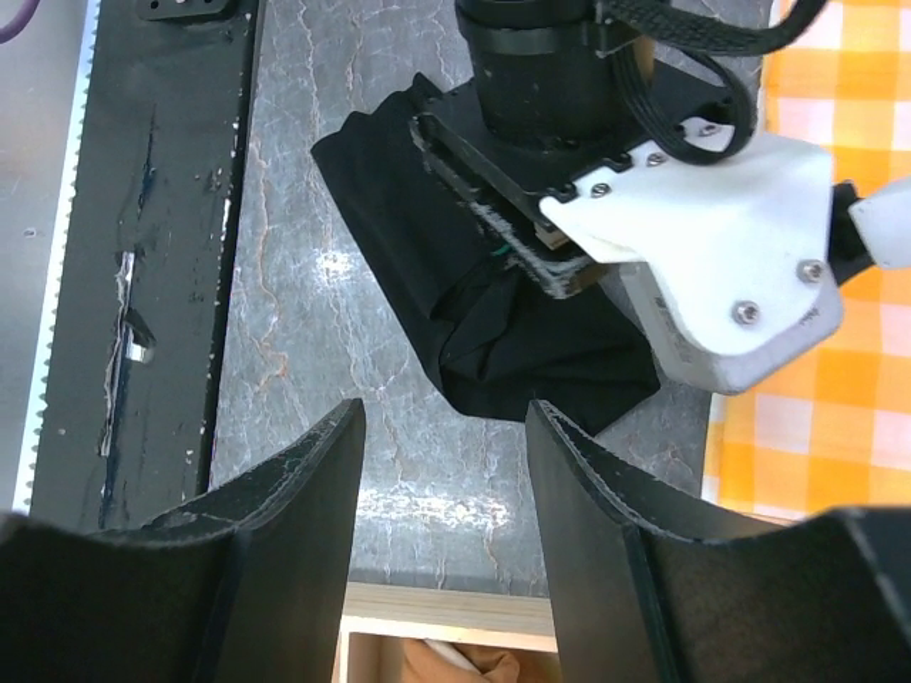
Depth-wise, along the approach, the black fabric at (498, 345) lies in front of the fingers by 10 centimetres.
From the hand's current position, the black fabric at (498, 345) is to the right.
